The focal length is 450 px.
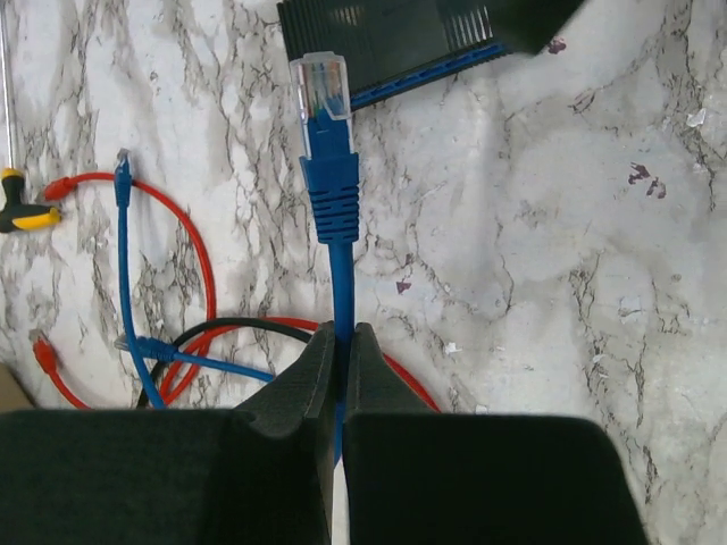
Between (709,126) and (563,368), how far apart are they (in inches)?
5.37

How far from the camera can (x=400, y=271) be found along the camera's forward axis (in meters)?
0.269

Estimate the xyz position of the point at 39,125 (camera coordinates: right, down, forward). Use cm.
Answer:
(-28.2, -13.1, 37.8)

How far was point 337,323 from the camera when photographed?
0.420 ft

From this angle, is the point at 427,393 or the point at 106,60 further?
the point at 106,60

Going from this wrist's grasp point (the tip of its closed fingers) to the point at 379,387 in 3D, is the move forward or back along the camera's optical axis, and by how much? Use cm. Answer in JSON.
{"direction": "back", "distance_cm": 5.8}

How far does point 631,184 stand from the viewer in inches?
8.74

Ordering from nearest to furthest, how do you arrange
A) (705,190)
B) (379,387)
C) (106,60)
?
(379,387)
(705,190)
(106,60)

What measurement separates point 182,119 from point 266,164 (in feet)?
0.265

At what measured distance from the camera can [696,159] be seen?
211 millimetres

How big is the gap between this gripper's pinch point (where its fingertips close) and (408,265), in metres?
0.125

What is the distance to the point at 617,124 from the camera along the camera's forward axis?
223mm

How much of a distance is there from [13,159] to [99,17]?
15.2cm

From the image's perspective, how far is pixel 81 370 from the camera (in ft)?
1.235

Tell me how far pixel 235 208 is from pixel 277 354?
4.15 inches

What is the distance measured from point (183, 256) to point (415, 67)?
0.688 feet

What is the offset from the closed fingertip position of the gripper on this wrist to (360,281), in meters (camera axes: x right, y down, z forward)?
(0.003, -0.017, 0.129)

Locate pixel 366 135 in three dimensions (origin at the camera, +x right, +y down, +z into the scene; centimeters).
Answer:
(-0.1, -8.7, 27.1)

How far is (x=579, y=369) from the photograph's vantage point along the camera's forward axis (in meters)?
0.236

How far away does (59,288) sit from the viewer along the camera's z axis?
380mm

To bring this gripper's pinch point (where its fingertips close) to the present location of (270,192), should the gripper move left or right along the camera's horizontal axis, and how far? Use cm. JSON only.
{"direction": "left", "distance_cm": 5.8}

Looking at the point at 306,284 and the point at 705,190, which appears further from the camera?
the point at 306,284

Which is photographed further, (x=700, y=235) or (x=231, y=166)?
(x=231, y=166)

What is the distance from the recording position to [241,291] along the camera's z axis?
311mm

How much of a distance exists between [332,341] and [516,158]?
6.65 inches

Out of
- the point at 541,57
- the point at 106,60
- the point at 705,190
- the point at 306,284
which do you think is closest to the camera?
the point at 705,190

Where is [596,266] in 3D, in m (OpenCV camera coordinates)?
(0.119, -0.006, 0.230)
